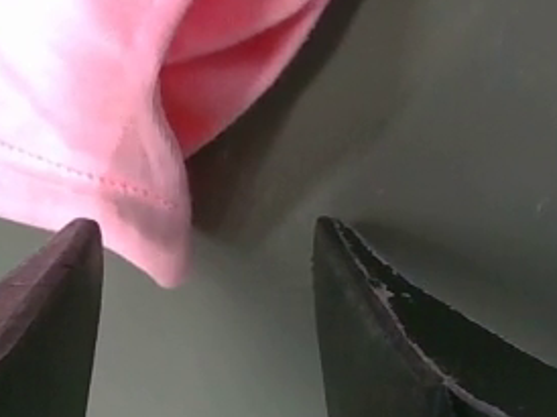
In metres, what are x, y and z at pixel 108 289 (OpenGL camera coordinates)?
(-0.039, -0.018, -0.182)

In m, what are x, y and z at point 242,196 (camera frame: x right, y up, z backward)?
(-0.007, 0.003, -0.164)

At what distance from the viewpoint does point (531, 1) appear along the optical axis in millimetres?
135

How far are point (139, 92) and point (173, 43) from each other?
0.033 ft

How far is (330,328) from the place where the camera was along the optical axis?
13.2 cm

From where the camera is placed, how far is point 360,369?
10.7 cm

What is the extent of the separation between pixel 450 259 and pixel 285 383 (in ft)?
0.143

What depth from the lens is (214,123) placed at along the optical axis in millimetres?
146

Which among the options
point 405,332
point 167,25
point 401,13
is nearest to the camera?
point 405,332

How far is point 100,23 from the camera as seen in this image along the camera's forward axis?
0.126m

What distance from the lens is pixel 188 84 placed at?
141 millimetres

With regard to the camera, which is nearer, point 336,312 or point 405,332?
point 405,332

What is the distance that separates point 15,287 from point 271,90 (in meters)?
0.069

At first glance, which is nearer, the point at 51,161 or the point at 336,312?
the point at 336,312

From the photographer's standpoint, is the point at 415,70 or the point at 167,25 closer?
the point at 167,25

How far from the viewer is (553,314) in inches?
5.59

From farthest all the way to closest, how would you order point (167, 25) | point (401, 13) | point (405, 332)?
point (401, 13)
point (167, 25)
point (405, 332)

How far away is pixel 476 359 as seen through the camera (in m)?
0.090

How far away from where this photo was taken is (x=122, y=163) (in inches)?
5.53

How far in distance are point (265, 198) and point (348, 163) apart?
0.019 metres

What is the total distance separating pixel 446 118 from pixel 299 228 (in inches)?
1.42

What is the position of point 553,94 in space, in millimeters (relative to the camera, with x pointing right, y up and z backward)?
(46, 19, -136)

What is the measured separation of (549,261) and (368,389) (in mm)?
55
